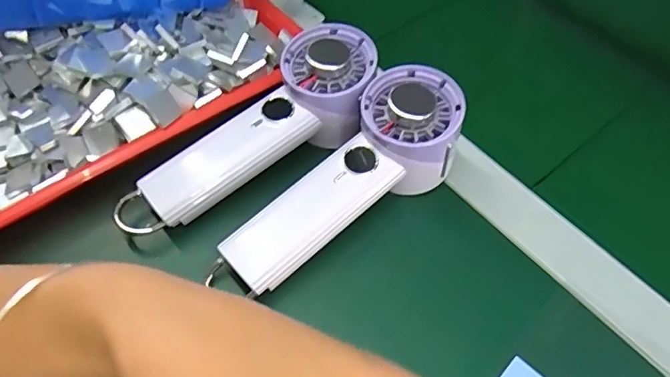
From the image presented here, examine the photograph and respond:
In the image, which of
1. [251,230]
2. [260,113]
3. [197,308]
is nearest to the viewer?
[197,308]

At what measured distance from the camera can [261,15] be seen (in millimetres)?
427

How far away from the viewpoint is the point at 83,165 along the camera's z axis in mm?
328

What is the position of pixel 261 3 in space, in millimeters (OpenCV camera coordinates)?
(-60, -153, 432)

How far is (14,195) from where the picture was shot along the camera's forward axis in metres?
0.326

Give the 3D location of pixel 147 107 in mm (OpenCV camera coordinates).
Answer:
(-122, -52, 340)

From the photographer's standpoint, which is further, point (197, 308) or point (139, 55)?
point (139, 55)

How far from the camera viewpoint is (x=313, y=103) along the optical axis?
342 mm

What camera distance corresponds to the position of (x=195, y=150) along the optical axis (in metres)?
0.340

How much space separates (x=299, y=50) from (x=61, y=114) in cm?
16.2

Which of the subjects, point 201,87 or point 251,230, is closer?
point 251,230

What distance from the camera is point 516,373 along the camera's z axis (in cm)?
29.3

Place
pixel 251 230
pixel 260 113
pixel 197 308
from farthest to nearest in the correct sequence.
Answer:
pixel 260 113 > pixel 251 230 > pixel 197 308

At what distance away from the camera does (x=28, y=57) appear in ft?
1.184

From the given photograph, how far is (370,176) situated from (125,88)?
6.69 inches

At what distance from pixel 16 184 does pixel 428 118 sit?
26.2 centimetres

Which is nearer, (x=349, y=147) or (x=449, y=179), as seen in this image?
(x=349, y=147)

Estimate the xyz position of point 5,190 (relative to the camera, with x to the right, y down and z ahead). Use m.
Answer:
(-0.207, 0.001, 0.328)

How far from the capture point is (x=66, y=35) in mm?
359

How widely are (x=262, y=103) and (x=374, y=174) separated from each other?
0.302ft

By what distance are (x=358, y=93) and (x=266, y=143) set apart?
6.7 centimetres

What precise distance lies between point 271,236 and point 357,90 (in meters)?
0.107

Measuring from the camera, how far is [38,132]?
33.6 centimetres
